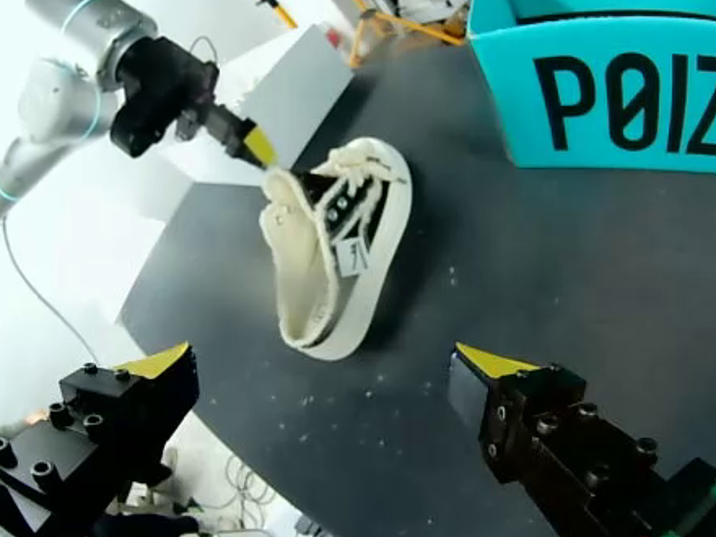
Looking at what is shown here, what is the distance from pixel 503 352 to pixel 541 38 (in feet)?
0.78

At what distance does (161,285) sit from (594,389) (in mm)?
713

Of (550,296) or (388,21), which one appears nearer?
(550,296)

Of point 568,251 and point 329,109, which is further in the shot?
point 329,109

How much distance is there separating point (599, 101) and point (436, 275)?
0.22m

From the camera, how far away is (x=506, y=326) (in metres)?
0.26

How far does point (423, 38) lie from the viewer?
1838 mm

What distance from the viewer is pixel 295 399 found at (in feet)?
1.10

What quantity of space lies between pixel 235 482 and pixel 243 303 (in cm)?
115.3

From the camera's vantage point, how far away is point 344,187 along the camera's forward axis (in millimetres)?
313

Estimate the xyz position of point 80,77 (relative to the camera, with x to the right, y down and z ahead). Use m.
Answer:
(-0.306, -0.206, 0.244)

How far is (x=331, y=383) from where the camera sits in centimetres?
32.3

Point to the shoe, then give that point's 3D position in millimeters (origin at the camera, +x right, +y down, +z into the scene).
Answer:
[332,244], at (-22, -21, 302)

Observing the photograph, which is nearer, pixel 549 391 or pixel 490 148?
pixel 549 391

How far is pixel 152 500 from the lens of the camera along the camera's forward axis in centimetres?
126.8

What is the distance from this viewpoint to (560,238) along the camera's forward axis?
265 millimetres

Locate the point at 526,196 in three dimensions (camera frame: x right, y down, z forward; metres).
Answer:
(0.165, -0.066, 0.302)

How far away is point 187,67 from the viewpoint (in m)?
0.25
